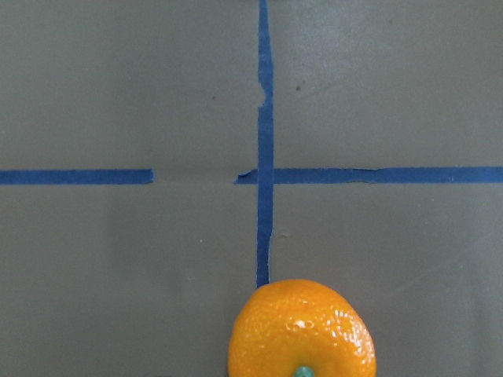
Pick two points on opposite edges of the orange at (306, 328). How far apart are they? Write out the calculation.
Actual size ~ 6.5 cm
Endpoints: (233, 328), (366, 328)
Size in pixels = 366 - 233 = 133 px
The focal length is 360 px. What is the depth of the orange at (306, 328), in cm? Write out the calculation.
Distance from the camera = focal length * actual size / size in pixels = 360 * 6.5 / 133 = 17.6 cm
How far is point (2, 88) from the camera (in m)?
0.25
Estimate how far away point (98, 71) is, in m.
0.25
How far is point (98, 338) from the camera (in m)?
0.23
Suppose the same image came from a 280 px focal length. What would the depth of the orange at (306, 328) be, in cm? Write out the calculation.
Distance from the camera = focal length * actual size / size in pixels = 280 * 6.5 / 133 = 13.7 cm
